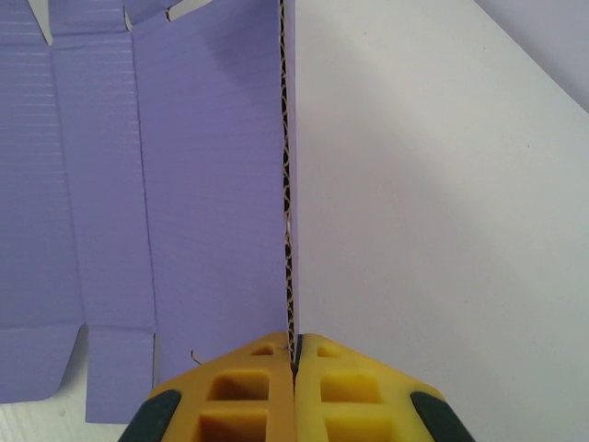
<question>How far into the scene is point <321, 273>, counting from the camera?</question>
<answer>25.0 cm.</answer>
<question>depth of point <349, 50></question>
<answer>35.4 cm.</answer>
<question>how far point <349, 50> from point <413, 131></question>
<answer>10.8 cm.</answer>
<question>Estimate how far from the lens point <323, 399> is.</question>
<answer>7.0 cm.</answer>
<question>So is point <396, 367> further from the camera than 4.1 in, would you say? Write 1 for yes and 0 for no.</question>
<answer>1</answer>
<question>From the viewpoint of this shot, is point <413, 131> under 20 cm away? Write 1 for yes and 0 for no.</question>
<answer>0</answer>
